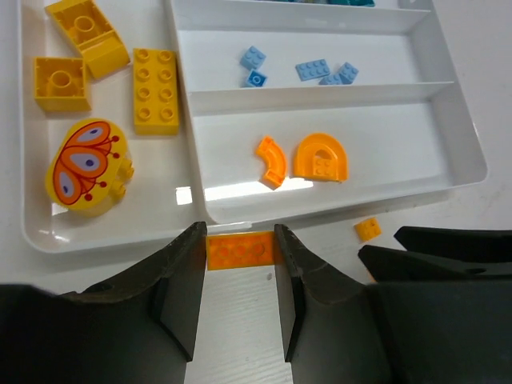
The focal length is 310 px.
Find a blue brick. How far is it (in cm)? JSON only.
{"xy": [314, 70], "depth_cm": 29.4}
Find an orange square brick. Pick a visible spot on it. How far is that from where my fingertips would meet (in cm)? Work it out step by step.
Where the fingertips would meet: at (245, 230), depth ≈ 14.9 cm
Orange square brick: at (251, 248), depth ≈ 14.6 cm
Ahead = object depth − fingertip depth = 14.6 − 14.9 = -0.3 cm
Right of the fingertips ≈ 0.3 cm
Down from the fingertips ≈ 0.8 cm
Total distance = √(ahead² + right² + down²) = √((-0.3)² + 0.3² + 0.8²) = 0.9 cm
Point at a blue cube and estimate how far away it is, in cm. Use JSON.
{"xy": [257, 79], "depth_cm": 26.8}
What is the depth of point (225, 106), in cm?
25.6
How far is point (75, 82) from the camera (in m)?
0.220
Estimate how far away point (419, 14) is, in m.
0.317
